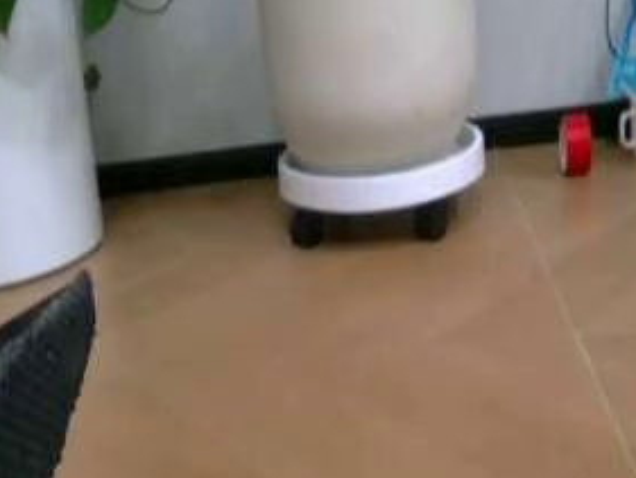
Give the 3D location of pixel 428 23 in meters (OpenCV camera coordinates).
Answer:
(0.185, -0.266, 1.230)

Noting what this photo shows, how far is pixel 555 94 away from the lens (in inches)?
68.55

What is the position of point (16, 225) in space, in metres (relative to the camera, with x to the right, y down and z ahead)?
(-0.568, -0.018, 1.397)

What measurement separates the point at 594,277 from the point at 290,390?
50.0 centimetres

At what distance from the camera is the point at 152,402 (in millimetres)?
974

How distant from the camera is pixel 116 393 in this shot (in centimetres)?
101.2

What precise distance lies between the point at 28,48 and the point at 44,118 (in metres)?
0.100

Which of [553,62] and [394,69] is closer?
[394,69]

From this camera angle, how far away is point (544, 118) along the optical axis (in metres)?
1.751

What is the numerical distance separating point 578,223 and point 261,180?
2.601ft

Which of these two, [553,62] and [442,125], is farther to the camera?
[553,62]

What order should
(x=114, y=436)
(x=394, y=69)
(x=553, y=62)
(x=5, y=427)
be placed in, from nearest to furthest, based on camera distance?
(x=5, y=427) < (x=114, y=436) < (x=394, y=69) < (x=553, y=62)

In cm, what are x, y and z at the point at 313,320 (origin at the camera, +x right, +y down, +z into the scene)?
(-0.6, 9.4, 111.4)

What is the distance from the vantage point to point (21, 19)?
1.349 meters

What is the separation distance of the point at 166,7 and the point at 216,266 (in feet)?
2.121

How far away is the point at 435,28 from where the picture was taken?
4.065 feet

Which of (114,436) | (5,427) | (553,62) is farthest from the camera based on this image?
(553,62)

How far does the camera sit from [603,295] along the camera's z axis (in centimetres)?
105.4

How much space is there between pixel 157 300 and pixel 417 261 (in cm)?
45.0

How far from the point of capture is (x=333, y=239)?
1.394 m

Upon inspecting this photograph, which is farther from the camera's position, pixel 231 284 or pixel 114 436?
pixel 231 284

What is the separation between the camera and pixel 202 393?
0.980 m

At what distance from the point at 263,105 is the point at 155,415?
96.6 centimetres
